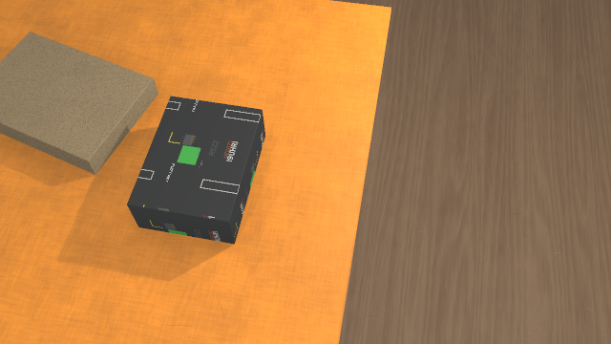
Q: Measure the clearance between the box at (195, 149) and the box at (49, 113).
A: 5.8 cm
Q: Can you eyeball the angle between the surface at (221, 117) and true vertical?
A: 90°
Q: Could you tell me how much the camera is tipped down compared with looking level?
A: 57°
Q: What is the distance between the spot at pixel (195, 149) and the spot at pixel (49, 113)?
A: 23.9 cm
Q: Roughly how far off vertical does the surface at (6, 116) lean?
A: 90°
